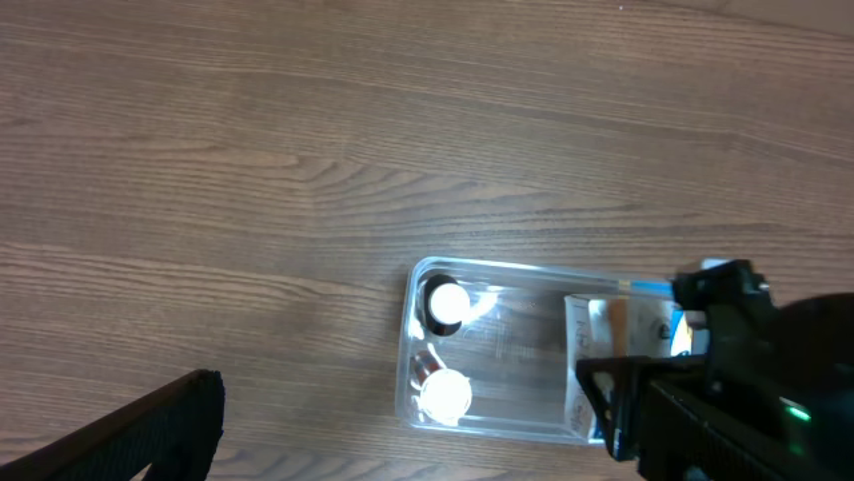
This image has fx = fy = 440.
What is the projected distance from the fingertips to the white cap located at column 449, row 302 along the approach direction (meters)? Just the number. 0.197
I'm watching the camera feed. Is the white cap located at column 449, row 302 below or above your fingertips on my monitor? above
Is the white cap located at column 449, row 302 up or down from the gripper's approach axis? down
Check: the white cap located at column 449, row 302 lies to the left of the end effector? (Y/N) N
